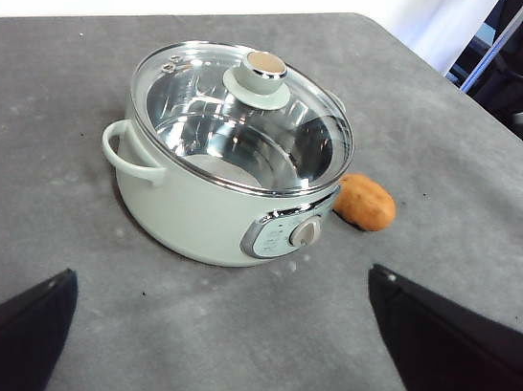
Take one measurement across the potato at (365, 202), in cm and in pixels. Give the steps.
Actual size ≈ 5.9 cm
Opposite edges: (354, 224), (375, 183)
Size in the image = √((375 - 354)² + (224 - 183)²) = 46 px
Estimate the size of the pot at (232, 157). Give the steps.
Actual size ≈ 21.7 cm
Opposite edges: (125, 112), (333, 198)
Size in the image = √((333 - 125)² + (198 - 112)²) = 225 px
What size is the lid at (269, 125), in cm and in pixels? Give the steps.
Actual size ≈ 23.6 cm
Opposite edges: (131, 88), (352, 148)
Size in the image = √((352 - 131)² + (148 - 88)²) = 229 px
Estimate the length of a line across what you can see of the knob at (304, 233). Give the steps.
Actual size ≈ 3.3 cm
Opposite edges: (291, 243), (319, 224)
Size in the image = √((319 - 291)² + (243 - 224)²) = 34 px
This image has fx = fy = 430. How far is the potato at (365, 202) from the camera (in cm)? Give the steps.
Depth = focal length · actual size / size in the image = 430 · 5.9 / 46 = 55.2 cm
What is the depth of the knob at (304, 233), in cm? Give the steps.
Depth = focal length · actual size / size in the image = 430 · 3.3 / 34 = 41.7 cm
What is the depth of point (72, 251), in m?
0.444
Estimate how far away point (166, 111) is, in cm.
48.4
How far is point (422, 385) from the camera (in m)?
0.106
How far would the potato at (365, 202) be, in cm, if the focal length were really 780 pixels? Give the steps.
Depth = focal length · actual size / size in the image = 780 · 5.9 / 46 = 100.0 cm
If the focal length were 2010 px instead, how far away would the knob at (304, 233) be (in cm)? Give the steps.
Depth = focal length · actual size / size in the image = 2010 · 3.3 / 34 = 195.1 cm
